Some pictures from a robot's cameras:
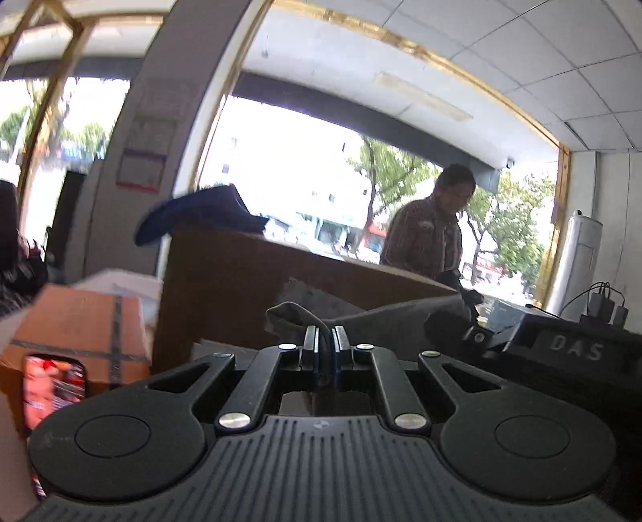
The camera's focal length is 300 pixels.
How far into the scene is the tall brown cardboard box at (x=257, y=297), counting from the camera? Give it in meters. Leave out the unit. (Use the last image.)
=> 0.37
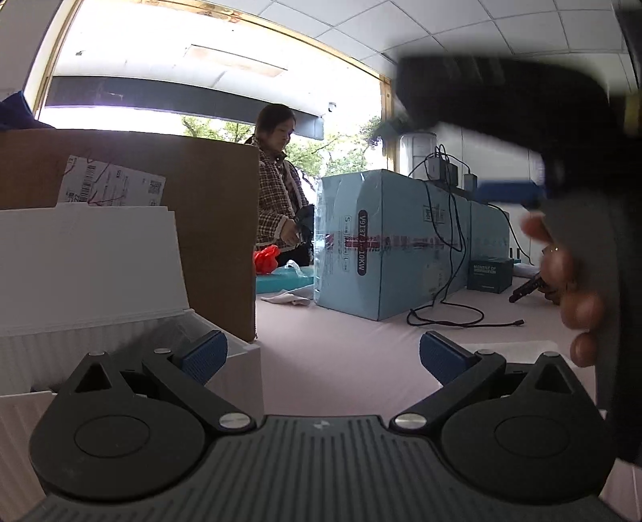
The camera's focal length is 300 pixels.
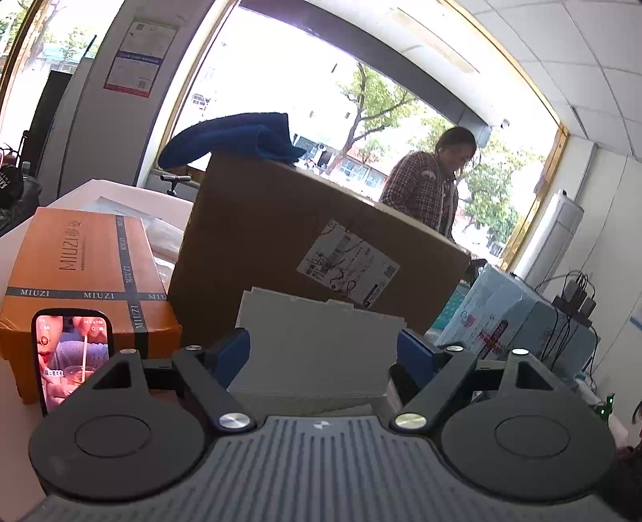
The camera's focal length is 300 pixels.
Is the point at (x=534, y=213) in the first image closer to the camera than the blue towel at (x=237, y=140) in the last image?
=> nope
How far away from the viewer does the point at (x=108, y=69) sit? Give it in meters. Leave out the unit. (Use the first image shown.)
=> 2.28
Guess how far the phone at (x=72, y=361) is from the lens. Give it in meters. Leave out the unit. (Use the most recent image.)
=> 0.19
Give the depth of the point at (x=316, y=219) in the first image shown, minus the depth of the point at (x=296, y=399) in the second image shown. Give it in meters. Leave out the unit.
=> 3.56
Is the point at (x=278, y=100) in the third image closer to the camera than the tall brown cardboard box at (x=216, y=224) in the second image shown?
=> nope
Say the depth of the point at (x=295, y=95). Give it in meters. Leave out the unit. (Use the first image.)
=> 3.32
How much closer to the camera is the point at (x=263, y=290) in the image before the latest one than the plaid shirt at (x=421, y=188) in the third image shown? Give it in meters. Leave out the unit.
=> 0.46
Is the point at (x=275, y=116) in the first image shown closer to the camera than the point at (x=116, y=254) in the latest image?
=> nope
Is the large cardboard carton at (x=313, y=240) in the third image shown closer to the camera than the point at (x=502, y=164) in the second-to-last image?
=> yep
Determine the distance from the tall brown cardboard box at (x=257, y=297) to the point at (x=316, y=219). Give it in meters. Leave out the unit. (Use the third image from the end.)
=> 3.52
